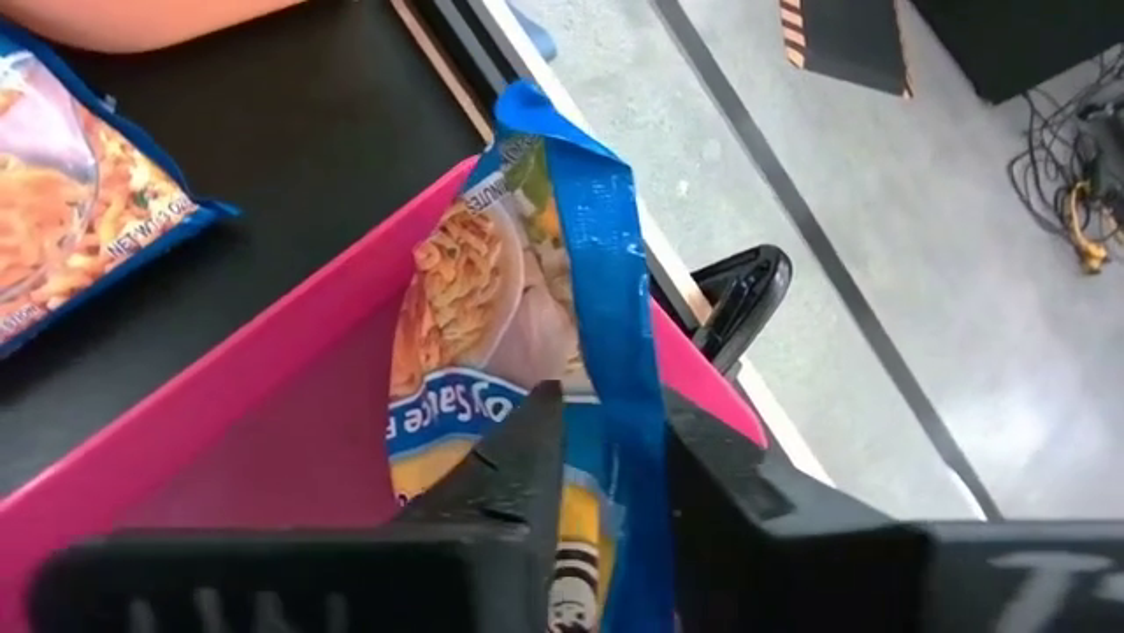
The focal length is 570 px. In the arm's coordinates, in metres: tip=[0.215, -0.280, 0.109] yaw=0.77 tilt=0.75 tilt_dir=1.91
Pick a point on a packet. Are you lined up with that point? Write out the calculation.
Packet: pixel (99, 208)
Spot straight below the gripper: (485, 447)
Gap right in the picture ≈ -0.114 m
Gap up in the picture ≈ 0.056 m
Picture right, in the arm's axes = (cos(yaw), sin(yaw)) = (cos(0.77), sin(0.77)) = (0.718, 0.696)
Picture up, in the arm's axes = (-sin(yaw), cos(yaw)) = (-0.696, 0.718)
Move = gap right × picture right + gap up × picture up = -0.114 × (0.718, 0.696) + 0.056 × (-0.696, 0.718) = (-0.121, -0.039) m
New position = tip + move = (0.215, -0.280) + (-0.121, -0.039) = (0.094, -0.319) m
Length of the move = √((-0.121)² + (-0.039)²) = 0.127 m
Lined up (within 0.02 m)? 0.127 ≥ 0.02, so no
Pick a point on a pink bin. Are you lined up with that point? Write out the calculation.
Pink bin: pixel (248, 449)
Spot straight below the gripper: (485, 447)
Gap right in the picture ≈ -0.073 m
Gap up in the picture ≈ -0.003 m
Picture right, in the arm's axes = (cos(yaw), sin(yaw)) = (cos(0.77), sin(0.77)) = (0.718, 0.696)
Picture up, in the arm's axes = (-sin(yaw), cos(yaw)) = (-0.696, 0.718)
Move = gap right × picture right + gap up × picture up = -0.073 × (0.718, 0.696) + (-0.003) × (-0.696, 0.718) = (-0.050, -0.053) m
New position = tip + move = (0.215, -0.280) + (-0.050, -0.053) = (0.165, -0.333) m
Length of the move = √((-0.050)² + (-0.053)²) = 0.073 m
Lined up (within 0.02 m)? 0.073 ≥ 0.02, so no
